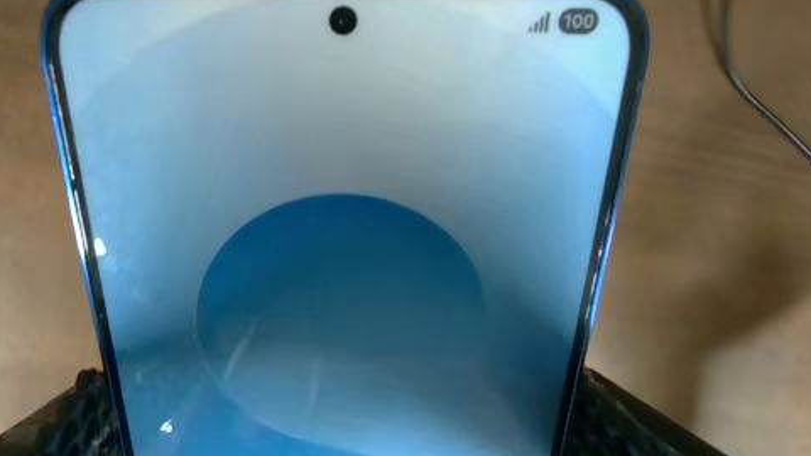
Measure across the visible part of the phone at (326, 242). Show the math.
Physical size ≈ 7.4 cm
Edge pixels: (78, 242), (607, 242)
Apparent size = 607 - 78 = 529 px
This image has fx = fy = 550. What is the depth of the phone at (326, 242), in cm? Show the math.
Depth = focal length · physical size / apparent size = 550 · 7.4 / 529 = 7.7 cm
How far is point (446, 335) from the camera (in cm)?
8.2
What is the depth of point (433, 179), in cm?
7.5
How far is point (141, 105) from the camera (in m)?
0.07
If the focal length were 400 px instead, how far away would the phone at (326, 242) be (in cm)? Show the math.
Depth = focal length · physical size / apparent size = 400 · 7.4 / 529 = 5.6 cm
